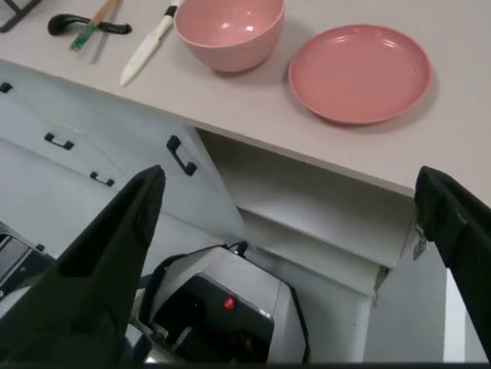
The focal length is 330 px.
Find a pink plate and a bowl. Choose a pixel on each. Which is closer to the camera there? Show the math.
Pink plate: at (360, 72), depth ≈ 43.0 cm
Bowl: at (228, 30), depth ≈ 48.0 cm
Compare the depths: 43.0 < 48.0
Answer: pink plate
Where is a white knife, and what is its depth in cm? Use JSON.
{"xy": [149, 45], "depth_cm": 51.2}
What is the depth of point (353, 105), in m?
0.41
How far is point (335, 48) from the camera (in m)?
0.44
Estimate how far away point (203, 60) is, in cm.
43.2
